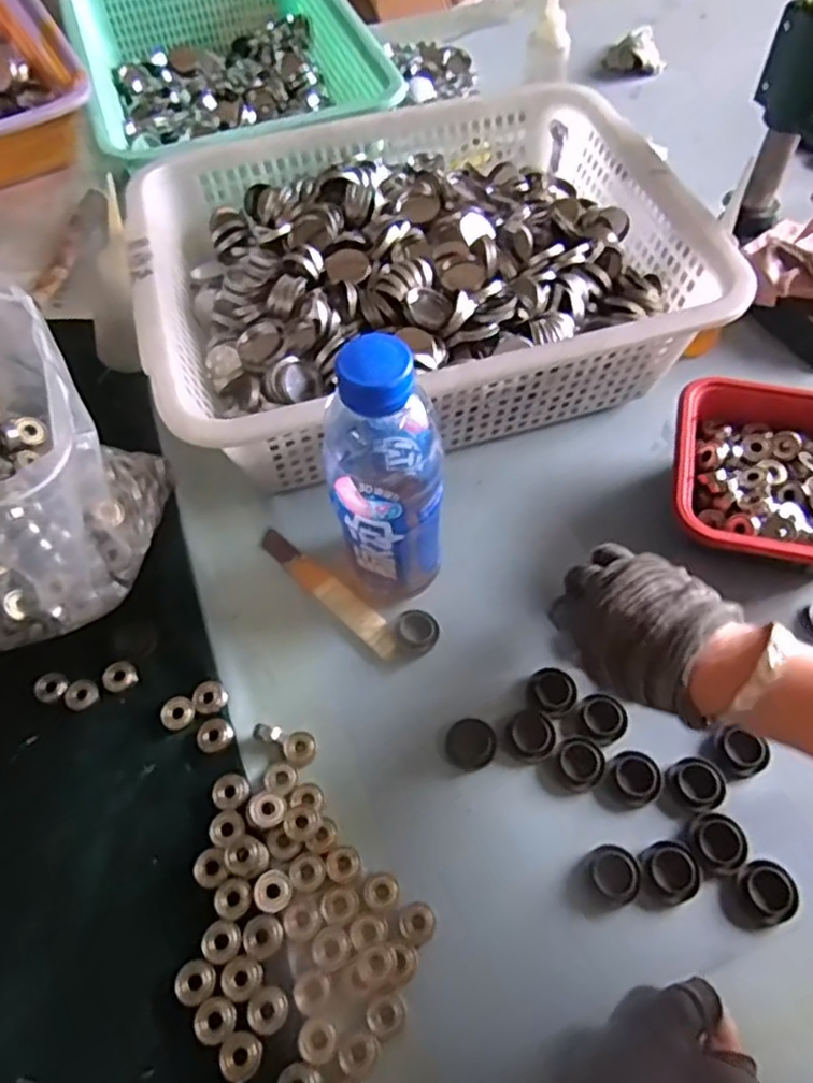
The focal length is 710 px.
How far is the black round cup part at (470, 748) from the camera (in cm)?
46.0
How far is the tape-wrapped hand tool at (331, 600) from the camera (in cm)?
52.4
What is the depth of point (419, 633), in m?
0.496
